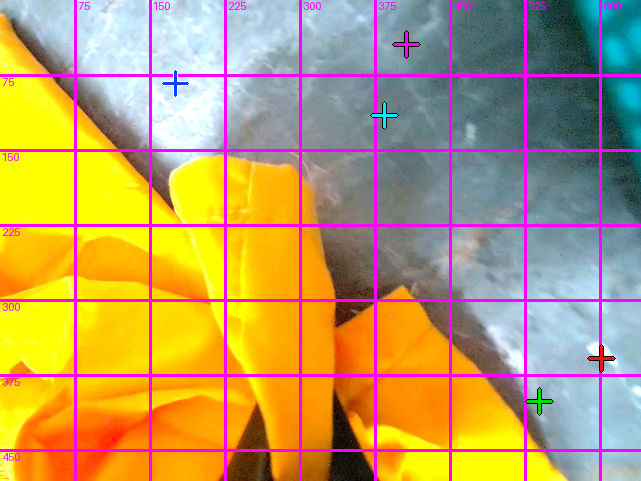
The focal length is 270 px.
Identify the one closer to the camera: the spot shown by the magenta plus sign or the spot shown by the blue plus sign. the spot shown by the magenta plus sign
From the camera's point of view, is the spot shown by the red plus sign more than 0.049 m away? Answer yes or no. yes
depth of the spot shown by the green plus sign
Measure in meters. approx. 0.113 m
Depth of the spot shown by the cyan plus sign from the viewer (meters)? approx. 0.103 m
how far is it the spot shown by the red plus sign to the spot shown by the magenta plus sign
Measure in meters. approx. 0.124 m
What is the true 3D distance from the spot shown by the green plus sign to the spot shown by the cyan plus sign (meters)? approx. 0.121 m
